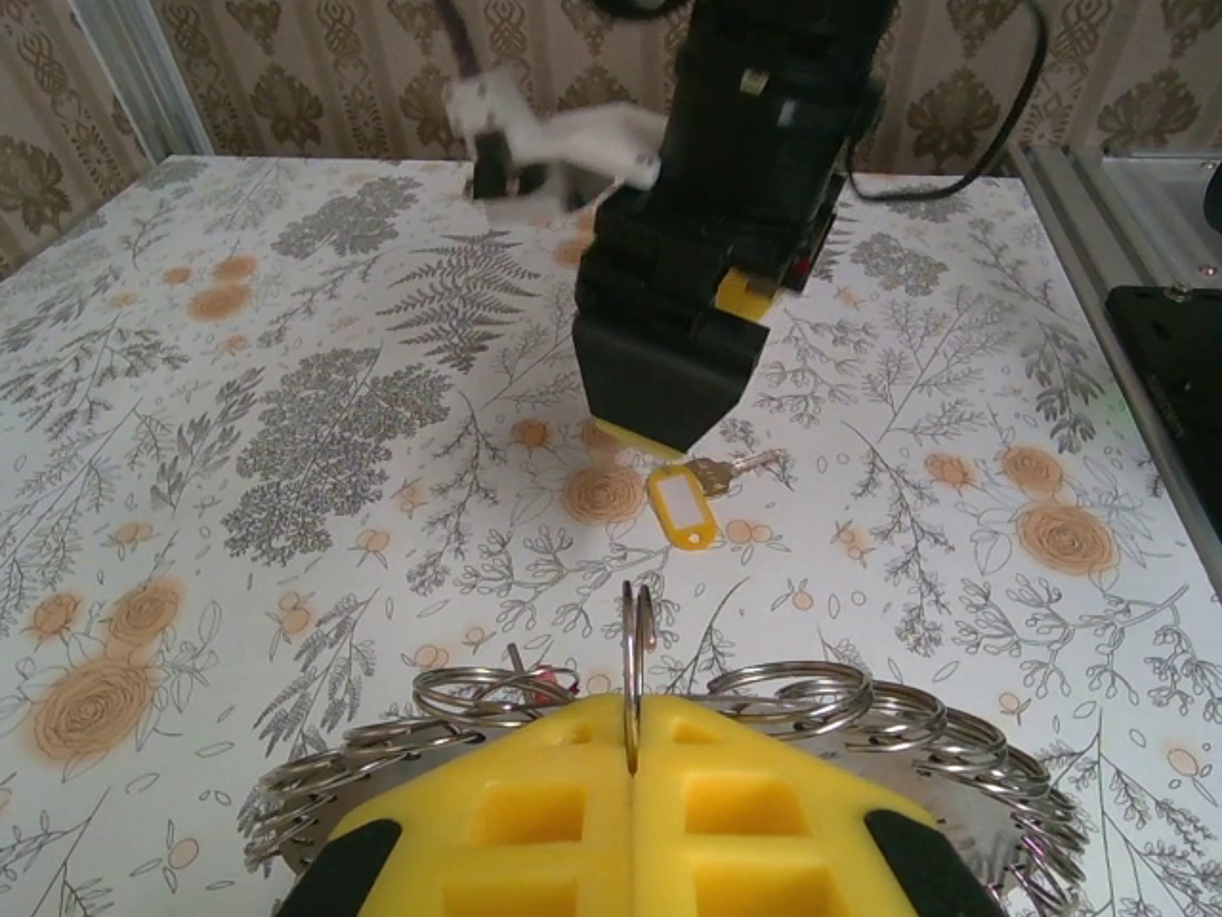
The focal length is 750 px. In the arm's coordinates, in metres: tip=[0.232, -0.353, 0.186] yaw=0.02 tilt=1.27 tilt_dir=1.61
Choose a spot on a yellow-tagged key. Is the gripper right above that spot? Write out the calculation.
Yellow-tagged key: pixel (686, 509)
Going straight down, the gripper lands: below the picture
Gap right in the picture: about 0.018 m
Gap up in the picture: about 0.186 m
Picture right, in the arm's axes = (cos(yaw), sin(yaw)) = (cos(0.02), sin(0.02)) = (1.000, 0.020)
Picture up, in the arm's axes = (-sin(yaw), cos(yaw)) = (-0.020, 1.000)
Move = gap right * picture right + gap up * picture up = 0.018 * (1.000, 0.020) + 0.186 * (-0.020, 1.000) = (0.014, 0.186) m
New position = tip + move = (0.232, -0.353) + (0.014, 0.186) = (0.246, -0.167) m
Length of the move = sqrt(0.014^2 + 0.186^2) = 0.187 m
Lined up (within 0.02 m)? 0.187 >= 0.02, so no
